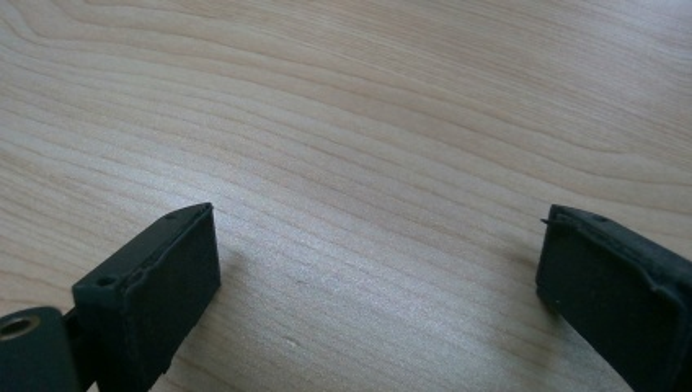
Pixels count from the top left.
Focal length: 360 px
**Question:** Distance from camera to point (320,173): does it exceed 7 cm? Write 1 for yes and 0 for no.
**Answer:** 1

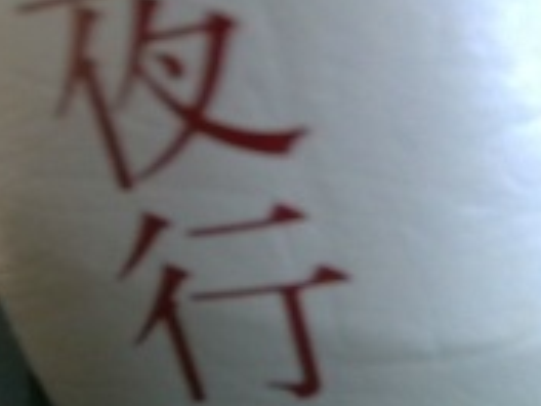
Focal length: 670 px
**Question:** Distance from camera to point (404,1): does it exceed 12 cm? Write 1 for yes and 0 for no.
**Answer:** 0

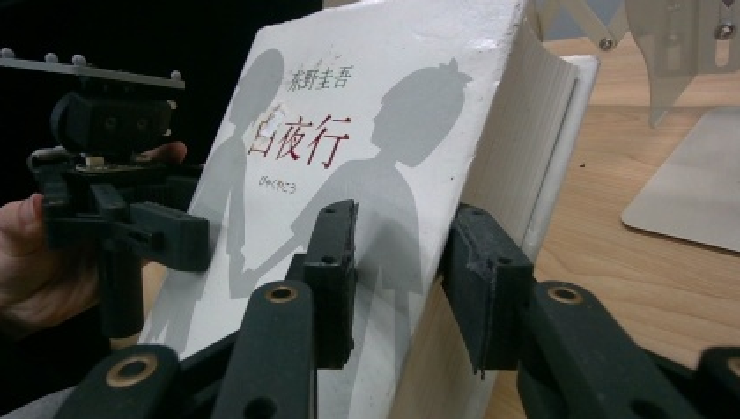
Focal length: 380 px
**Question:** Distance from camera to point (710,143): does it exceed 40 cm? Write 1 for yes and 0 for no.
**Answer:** 0

